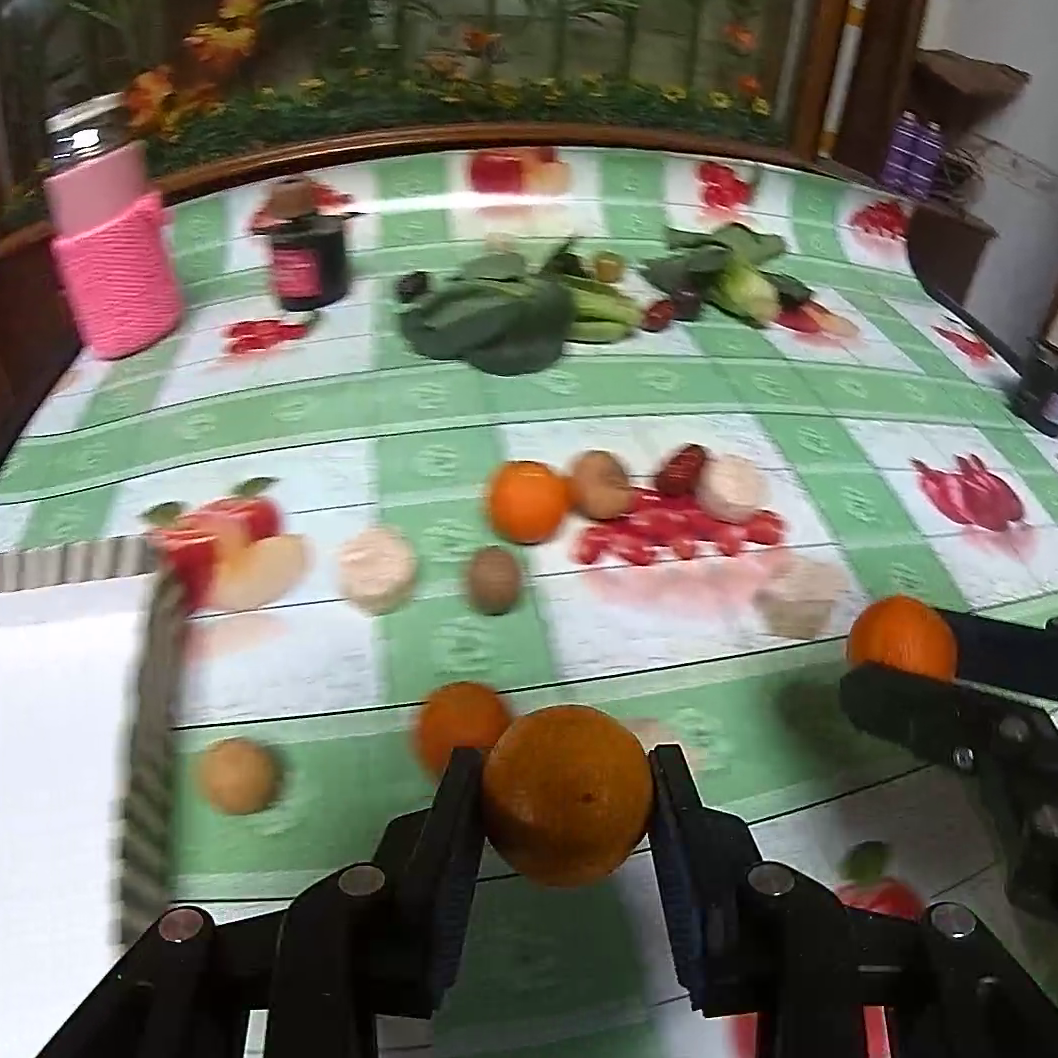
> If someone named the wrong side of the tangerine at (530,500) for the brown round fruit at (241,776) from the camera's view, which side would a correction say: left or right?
Left
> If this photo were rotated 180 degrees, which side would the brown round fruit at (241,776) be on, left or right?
Right
